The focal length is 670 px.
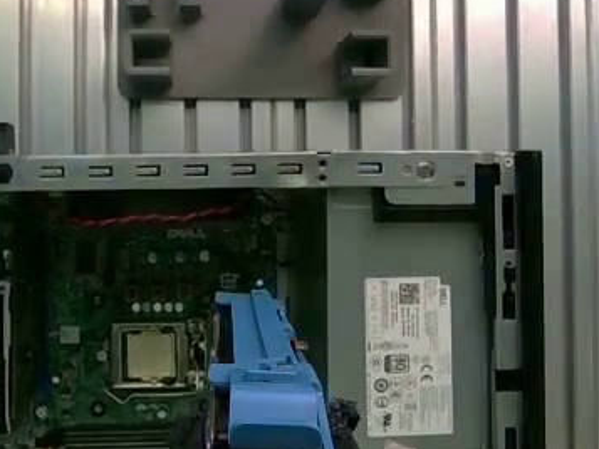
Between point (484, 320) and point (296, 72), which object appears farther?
point (296, 72)

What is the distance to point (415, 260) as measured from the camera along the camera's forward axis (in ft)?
1.100

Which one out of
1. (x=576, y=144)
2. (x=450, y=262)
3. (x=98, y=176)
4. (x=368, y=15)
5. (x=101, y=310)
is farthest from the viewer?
(x=576, y=144)

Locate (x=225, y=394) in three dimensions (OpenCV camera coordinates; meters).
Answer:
(-0.018, 0.040, 0.159)

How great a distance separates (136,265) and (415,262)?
0.205m

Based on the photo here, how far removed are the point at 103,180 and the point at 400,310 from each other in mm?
156

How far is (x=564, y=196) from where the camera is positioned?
51.4cm

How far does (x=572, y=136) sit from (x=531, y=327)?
0.762 feet

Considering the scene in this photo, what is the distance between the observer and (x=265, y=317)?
8.85 inches

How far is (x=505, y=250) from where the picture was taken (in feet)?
1.090

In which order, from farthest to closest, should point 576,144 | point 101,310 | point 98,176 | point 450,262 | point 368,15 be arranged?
1. point 576,144
2. point 368,15
3. point 101,310
4. point 450,262
5. point 98,176

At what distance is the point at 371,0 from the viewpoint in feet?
1.579

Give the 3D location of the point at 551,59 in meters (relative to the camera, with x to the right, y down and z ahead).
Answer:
(0.185, -0.123, 0.509)

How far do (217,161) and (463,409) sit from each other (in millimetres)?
171

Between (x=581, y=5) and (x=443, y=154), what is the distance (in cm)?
27.0

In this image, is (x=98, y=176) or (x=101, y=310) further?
(x=101, y=310)

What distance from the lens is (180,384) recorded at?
458 millimetres

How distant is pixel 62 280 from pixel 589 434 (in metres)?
0.399

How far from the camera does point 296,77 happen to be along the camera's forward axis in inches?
18.68

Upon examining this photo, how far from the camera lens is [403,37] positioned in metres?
0.486

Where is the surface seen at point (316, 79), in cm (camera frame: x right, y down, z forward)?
(1.1, -10.4, 47.7)

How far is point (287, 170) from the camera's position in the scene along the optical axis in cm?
31.1
